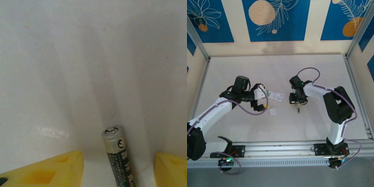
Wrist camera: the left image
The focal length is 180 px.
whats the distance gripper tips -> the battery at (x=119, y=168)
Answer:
8mm
